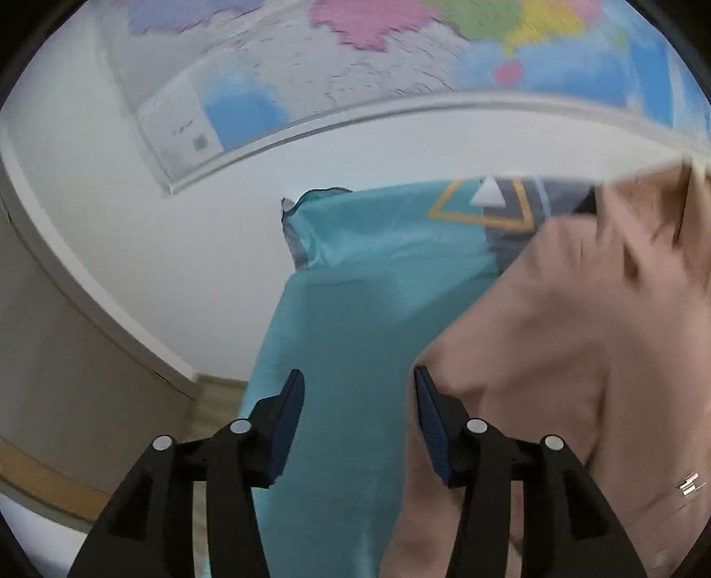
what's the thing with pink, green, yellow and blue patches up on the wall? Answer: It's a map.
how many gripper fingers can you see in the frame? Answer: Two gripper fingers are visible.
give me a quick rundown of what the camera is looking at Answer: The view shows a pinkish-brown garment draped over something covered in teal fabric, with a white wall behind it. A colorful map hangs on the wall along the top, and a strip of floor shows at the lower left. The black gripper is at the bottom, with nothing held between its fingers.
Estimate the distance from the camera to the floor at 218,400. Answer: 110.8 cm
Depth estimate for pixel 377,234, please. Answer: 33.9 cm
